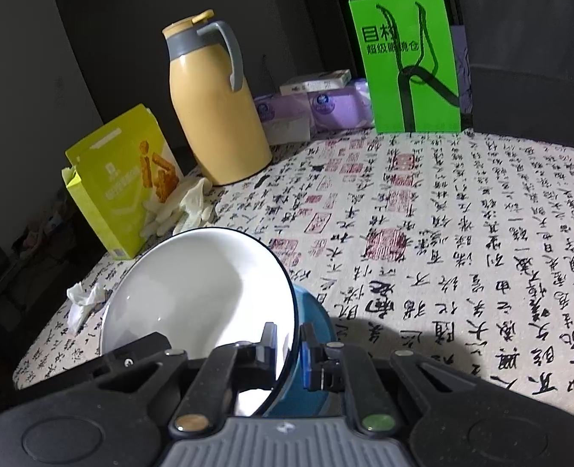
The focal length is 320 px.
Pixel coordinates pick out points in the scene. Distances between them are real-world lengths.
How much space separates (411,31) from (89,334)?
720mm

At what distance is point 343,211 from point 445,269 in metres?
0.169

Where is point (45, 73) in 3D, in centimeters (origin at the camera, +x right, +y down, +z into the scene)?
(-195.5, -135.1, 179.2)

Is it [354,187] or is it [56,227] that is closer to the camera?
[354,187]

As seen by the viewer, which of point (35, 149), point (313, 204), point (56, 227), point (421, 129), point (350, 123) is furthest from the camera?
point (35, 149)

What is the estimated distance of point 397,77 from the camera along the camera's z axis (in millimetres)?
536

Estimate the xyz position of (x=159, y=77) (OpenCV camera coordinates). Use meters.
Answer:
(-1.207, -1.502, 2.604)

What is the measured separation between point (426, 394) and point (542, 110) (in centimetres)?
62.2

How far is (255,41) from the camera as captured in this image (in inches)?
100.55

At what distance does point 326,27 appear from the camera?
132.58 inches

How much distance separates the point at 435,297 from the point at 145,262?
24.9 cm

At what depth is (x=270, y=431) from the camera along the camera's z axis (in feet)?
0.180

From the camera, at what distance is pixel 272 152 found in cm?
67.6

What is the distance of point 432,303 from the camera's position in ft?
0.884

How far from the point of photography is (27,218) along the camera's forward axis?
1.802m

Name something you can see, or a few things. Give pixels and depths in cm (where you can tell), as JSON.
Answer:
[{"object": "yellow jug", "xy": [213, 103], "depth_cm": 51.5}, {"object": "white bowl", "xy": [200, 283], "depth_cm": 18.4}, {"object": "green sign", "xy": [407, 60], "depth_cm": 50.5}, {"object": "blue bowl", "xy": [311, 322]}]

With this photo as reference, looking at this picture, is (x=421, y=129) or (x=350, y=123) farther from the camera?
(x=350, y=123)

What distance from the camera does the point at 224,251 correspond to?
175mm
